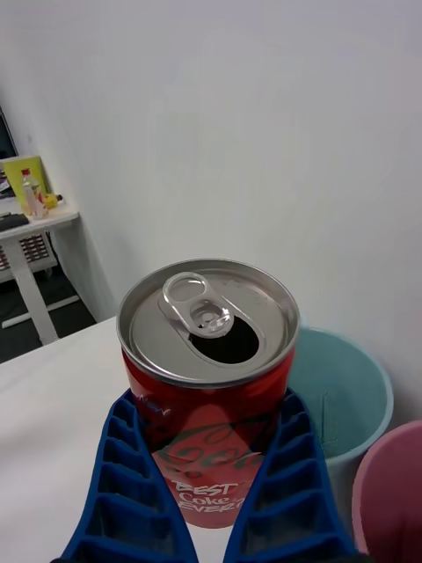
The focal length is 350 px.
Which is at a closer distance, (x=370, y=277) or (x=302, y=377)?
(x=370, y=277)

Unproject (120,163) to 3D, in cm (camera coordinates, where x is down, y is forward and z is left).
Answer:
(-28.3, 80.7, 20.5)

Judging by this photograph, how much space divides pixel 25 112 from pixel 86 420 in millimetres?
1695

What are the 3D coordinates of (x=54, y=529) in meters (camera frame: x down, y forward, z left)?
(0.309, 0.430, 0.193)

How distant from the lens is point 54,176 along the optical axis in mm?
1661

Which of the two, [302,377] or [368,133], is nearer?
[368,133]

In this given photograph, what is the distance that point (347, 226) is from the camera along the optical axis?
1.065 feet

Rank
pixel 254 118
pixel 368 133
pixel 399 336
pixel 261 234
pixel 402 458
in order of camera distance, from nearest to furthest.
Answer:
pixel 402 458 → pixel 368 133 → pixel 399 336 → pixel 254 118 → pixel 261 234

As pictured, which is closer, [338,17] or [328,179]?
[338,17]

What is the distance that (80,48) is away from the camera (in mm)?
774

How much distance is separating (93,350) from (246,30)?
25.56 inches

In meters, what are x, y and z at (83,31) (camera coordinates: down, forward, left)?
(-0.533, 0.719, 0.260)

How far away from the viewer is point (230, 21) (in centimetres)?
35.8

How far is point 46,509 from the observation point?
0.454 m

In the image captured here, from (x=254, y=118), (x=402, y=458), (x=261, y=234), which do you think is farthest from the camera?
(x=261, y=234)

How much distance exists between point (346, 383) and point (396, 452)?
108 millimetres

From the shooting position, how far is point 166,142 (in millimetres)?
573

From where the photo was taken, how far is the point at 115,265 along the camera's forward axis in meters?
1.219

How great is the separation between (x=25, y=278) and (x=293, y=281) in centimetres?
141.2

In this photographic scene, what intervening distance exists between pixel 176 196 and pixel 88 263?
1.226 m

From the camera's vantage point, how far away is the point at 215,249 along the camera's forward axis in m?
0.558

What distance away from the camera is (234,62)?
0.376 meters

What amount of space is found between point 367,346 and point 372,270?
0.086 meters
